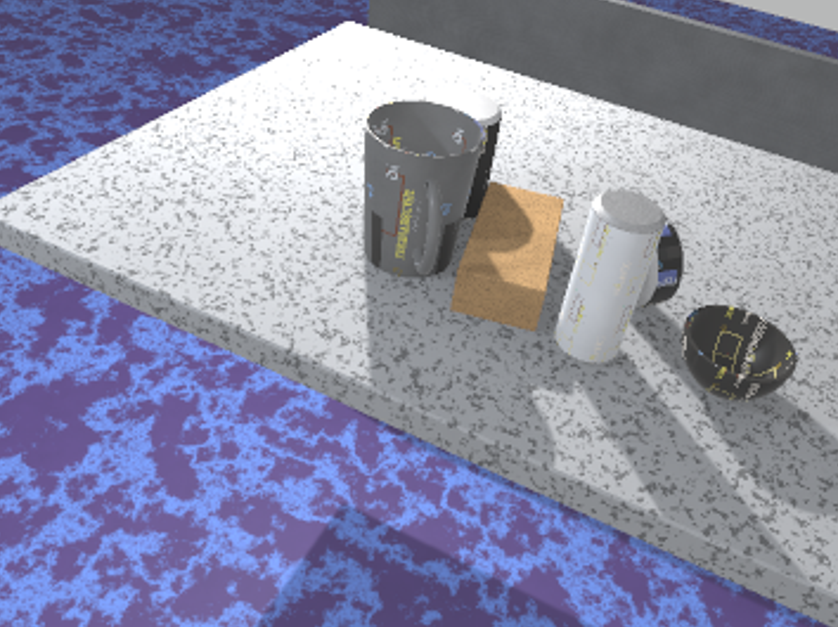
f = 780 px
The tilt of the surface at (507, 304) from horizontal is 90 deg.
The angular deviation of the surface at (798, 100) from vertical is 0 deg.
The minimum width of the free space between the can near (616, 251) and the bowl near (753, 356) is 4 centimetres.
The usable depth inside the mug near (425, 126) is 12 centimetres.
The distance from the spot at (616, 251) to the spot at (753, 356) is 17 centimetres.
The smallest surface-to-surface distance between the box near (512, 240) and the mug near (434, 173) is 1 centimetre.
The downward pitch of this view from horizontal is 40 deg.
